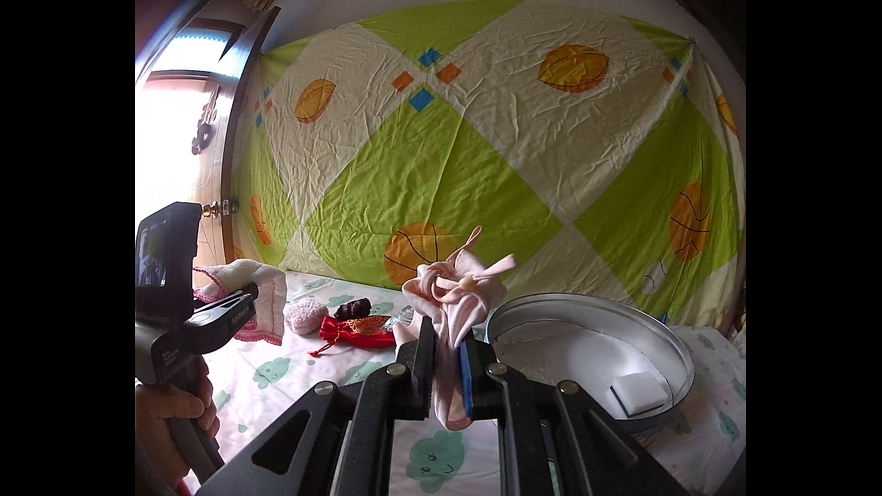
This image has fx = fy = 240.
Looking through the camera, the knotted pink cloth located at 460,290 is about 0.11 m away.
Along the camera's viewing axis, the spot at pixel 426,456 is 0.14 m out.
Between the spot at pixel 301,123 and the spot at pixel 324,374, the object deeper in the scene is the spot at pixel 301,123.
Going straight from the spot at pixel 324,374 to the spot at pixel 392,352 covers 0.10 m.
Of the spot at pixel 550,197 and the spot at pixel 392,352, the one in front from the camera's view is the spot at pixel 392,352.
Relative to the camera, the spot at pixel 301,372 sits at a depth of 0.22 m.
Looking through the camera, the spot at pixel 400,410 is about 0.07 m away.
